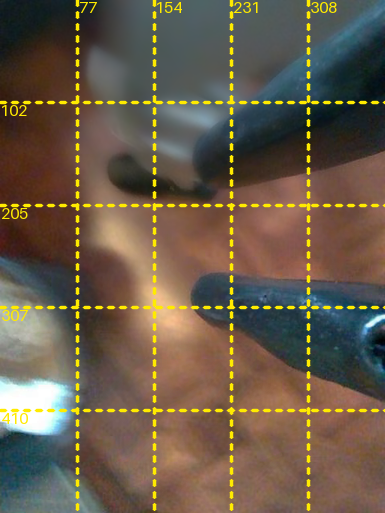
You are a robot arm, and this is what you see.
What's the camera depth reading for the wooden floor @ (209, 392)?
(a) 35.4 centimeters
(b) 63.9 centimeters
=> b
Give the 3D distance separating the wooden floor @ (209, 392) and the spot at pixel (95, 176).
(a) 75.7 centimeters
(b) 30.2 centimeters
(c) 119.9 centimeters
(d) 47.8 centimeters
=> d
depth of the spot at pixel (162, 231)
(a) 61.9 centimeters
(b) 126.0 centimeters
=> a
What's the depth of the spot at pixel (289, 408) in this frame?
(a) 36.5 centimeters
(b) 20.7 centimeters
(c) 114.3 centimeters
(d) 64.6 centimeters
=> d
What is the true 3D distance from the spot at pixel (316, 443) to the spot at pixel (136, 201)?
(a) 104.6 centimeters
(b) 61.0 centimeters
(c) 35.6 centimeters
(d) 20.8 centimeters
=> b
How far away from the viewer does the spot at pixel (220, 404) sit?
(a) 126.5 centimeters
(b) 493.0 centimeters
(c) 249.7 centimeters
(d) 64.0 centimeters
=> d
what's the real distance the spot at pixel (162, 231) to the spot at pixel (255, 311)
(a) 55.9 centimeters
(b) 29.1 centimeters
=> a
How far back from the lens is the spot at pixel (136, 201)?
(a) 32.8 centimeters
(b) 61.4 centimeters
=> b
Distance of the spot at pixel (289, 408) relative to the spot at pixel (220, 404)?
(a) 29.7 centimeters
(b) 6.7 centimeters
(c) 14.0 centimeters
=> c
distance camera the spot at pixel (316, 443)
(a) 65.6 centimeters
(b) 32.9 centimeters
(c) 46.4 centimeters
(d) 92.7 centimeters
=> a
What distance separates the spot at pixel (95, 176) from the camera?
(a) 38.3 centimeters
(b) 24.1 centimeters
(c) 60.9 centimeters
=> c
